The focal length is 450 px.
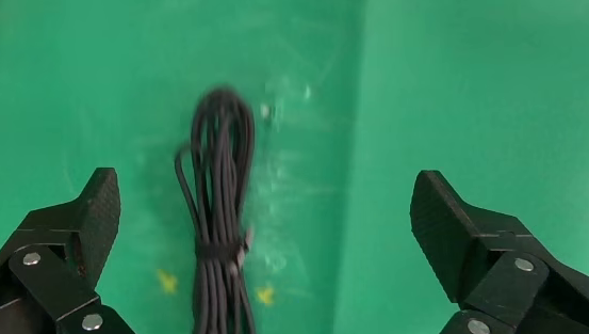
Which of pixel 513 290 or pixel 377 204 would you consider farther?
pixel 377 204

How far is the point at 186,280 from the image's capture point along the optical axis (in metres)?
0.27

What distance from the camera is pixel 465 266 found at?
0.13 meters

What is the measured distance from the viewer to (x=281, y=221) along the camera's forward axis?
0.28m

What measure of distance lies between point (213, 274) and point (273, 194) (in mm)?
59

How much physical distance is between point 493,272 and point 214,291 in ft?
0.59

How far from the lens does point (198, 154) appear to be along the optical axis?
0.26 metres

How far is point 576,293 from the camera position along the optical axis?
0.11m

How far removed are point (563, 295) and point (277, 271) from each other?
0.19 meters

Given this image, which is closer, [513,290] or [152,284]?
[513,290]

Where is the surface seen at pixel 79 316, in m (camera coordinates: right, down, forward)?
(-0.041, 0.028, 0.082)

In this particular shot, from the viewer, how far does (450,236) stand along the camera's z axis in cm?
13.9

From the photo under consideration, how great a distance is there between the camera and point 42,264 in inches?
3.78

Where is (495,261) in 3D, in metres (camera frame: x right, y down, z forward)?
(0.048, 0.023, 0.122)

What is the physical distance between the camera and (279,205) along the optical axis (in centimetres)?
27.8

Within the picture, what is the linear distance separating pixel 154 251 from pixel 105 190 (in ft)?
0.47
